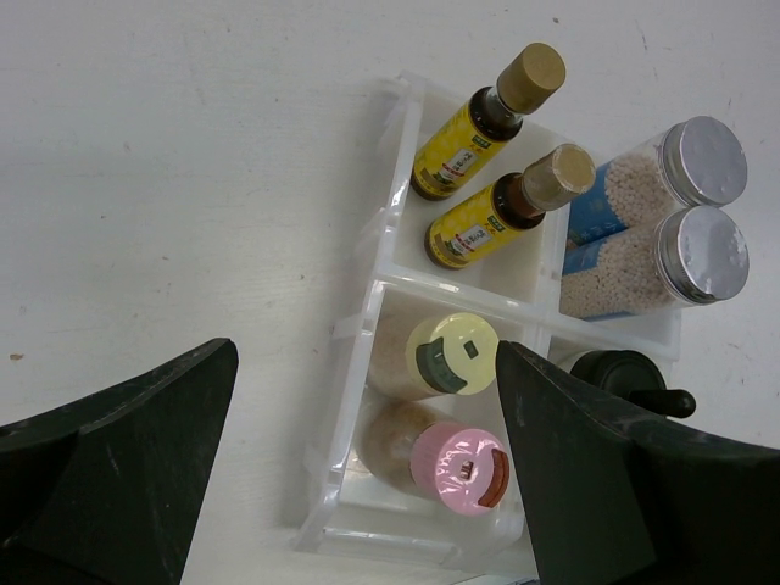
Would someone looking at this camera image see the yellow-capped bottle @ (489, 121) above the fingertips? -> yes
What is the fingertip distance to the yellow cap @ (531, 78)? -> 18.5 centimeters
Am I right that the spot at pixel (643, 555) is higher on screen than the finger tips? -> no
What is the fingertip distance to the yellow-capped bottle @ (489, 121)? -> 19.7 centimeters
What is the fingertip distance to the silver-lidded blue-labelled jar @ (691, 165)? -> 25.0 centimeters
